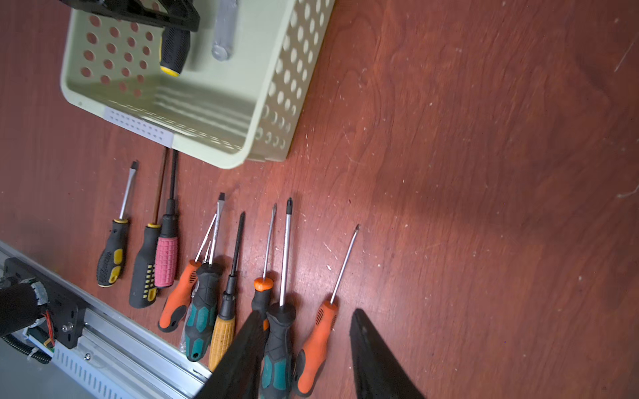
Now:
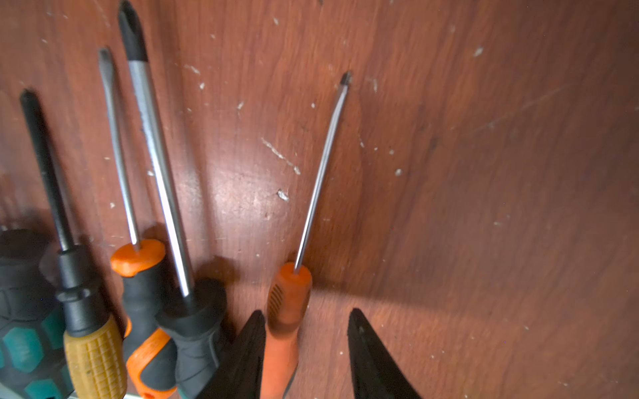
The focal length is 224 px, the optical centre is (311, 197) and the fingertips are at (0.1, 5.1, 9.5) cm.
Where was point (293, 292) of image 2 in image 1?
[328, 314]
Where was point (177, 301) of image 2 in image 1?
[275, 307]
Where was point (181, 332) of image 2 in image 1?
[278, 319]
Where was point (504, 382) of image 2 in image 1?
out of view
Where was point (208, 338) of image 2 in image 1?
[286, 330]
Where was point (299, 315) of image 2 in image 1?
[330, 327]
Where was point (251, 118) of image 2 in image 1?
[321, 234]
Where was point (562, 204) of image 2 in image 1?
[454, 293]
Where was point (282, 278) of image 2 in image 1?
[324, 305]
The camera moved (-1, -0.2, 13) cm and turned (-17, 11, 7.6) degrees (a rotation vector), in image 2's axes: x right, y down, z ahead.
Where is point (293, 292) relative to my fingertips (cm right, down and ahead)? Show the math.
Same point in image 1: (328, 314)
Lens distortion: small, but non-square pixels can throw off triangulation
Estimated depth ≈ 9.1 cm
Right of the camera ≈ -0.7 cm
Down from the camera ≈ 3.6 cm
From the fingertips = (right, down, depth) - fingertips = (-0.7, 3.6, 9.1) - (0.1, 5.1, 9.5) = (-0.8, -1.5, -0.4) cm
Would the fingertips close on that exact spot? maybe
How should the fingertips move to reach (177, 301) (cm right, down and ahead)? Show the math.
Same point in image 1: (275, 307)
Lens distortion: small
Without the rotation = (275, 307) rotated by (17, -11, -7.6) degrees = (245, 242)
Shift in x = 245 - 177 = 68 px
Pixels from centre = 245 - 311 = -66 px
Depth = (focal length × move right - pixels from centre × move ahead) / shift = (224 × (-1) - (-66) × 13) / 68 = (-224 - (-858)) / 68 = 634 / 68 = 9.3 cm
Right of the camera ≈ -5.6 cm
Down from the camera ≈ 4.0 cm
From the fingertips = (right, down, depth) - fingertips = (-5.6, 4.0, 9.3) - (0.1, 5.1, 9.5) = (-5.7, -1.1, -0.2) cm
Would the fingertips close on that exact spot? no
